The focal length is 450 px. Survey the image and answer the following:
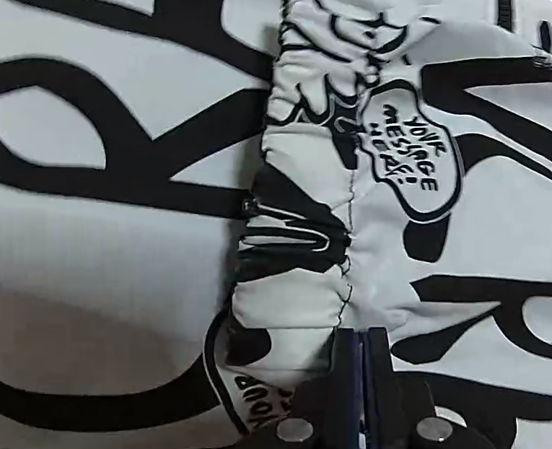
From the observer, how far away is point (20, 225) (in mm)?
102

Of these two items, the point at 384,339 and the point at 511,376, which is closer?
the point at 384,339

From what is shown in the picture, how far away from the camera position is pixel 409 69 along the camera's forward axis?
0.493 ft

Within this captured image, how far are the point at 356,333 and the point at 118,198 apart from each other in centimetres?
7.3

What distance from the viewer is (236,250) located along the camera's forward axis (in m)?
0.122

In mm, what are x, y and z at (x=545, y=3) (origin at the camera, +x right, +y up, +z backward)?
(143, 125, -190)

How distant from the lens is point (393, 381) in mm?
94

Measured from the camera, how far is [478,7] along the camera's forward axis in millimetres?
173

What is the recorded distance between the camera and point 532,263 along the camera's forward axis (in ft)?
0.490

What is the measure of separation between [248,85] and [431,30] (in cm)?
7.5

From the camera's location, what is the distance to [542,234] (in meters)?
0.155

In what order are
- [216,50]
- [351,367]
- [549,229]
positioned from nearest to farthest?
[351,367] < [216,50] < [549,229]

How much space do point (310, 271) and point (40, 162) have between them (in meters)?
0.079

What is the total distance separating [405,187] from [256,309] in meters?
0.064

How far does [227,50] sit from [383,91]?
5.5 cm

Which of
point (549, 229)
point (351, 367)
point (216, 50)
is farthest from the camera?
point (549, 229)

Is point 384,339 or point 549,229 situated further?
point 549,229

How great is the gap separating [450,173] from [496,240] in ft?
0.099

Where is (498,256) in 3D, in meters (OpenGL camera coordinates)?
(0.080, -0.012, -0.146)

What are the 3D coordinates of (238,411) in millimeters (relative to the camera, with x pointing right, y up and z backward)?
(-12, -52, -117)

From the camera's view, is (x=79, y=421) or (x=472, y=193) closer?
(x=79, y=421)

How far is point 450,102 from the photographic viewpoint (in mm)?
159

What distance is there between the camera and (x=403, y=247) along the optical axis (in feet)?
0.445
